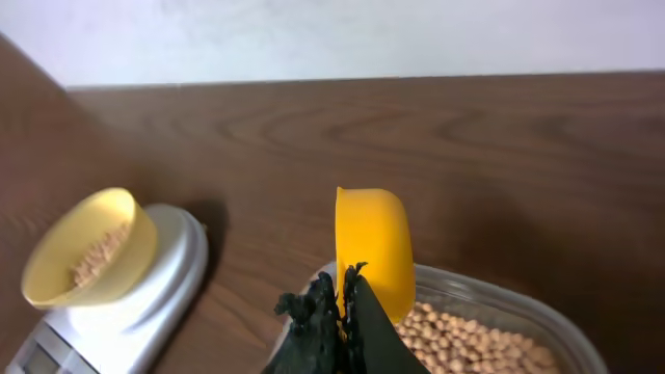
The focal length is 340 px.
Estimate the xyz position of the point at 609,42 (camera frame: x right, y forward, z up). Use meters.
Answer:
(0.259, 0.309, 0.133)

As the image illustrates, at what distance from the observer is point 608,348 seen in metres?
0.206

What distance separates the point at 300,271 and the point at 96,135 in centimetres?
57.3

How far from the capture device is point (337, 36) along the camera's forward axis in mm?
425

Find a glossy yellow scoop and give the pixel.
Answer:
(371, 239)

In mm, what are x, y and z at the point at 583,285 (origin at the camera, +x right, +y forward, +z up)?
(176, 231, -69)

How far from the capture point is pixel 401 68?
0.424 m

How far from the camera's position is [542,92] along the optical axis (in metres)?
0.344

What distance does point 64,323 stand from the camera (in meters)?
0.341

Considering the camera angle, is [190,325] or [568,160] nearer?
[568,160]

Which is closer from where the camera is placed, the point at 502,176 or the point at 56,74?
the point at 502,176

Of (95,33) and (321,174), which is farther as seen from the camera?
(95,33)

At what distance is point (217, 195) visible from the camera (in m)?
0.417

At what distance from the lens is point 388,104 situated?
0.414 meters

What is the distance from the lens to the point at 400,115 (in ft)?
1.290

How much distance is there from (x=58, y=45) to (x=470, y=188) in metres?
0.895

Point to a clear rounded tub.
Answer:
(499, 291)

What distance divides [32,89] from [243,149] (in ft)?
2.584

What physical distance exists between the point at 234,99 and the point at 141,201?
0.211m
